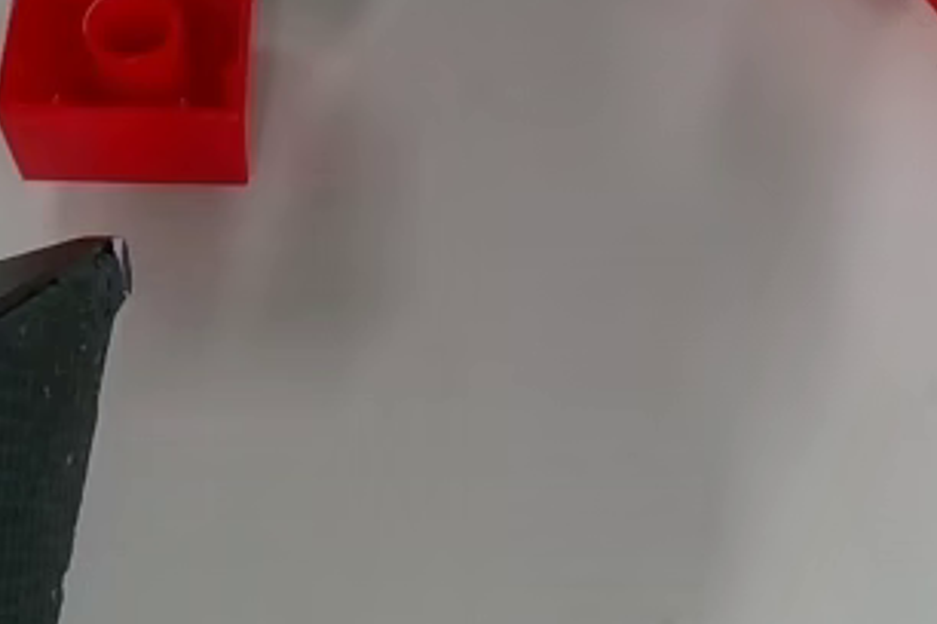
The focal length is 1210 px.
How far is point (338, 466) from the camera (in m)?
0.162
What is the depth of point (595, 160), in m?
0.187
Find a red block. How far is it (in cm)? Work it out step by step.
Pixel: (124, 74)
Edges: (3, 49), (248, 58)
Span in the image = √((248 − 3)² + (58 − 49)²) = 245 px
Physical span ≈ 3.2 cm
Depth = focal length × physical span ÷ span in the image = 1210 × 3.2 ÷ 245 = 15.8 cm
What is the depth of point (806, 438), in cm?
16.9
